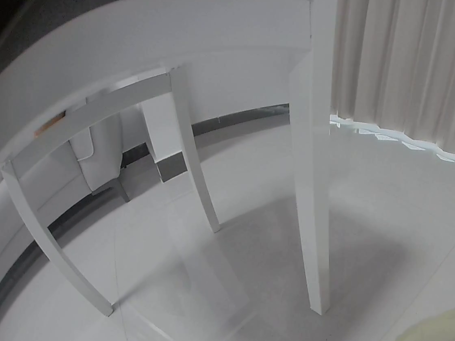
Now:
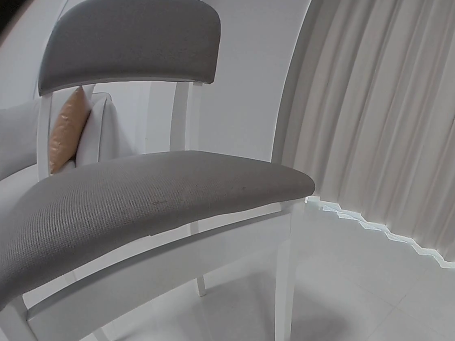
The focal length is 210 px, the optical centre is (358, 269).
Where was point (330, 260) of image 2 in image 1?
[375, 179]
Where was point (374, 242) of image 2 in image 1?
[425, 161]
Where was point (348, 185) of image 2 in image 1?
[385, 100]
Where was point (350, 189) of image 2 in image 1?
[388, 105]
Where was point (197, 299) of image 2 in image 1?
[211, 236]
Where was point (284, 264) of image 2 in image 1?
[307, 116]
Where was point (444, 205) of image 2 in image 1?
out of view
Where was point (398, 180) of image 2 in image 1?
[447, 89]
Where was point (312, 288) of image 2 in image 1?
[356, 211]
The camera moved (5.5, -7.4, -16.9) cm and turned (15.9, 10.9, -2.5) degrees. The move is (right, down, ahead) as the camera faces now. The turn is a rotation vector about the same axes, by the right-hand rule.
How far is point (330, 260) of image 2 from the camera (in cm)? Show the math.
Same point in image 1: (375, 179)
Lens distortion: too large to triangulate
Estimated depth ≈ 99.1 cm
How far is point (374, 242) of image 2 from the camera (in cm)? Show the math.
Same point in image 1: (425, 161)
Lens distortion: too large to triangulate
Estimated depth ≈ 130.7 cm
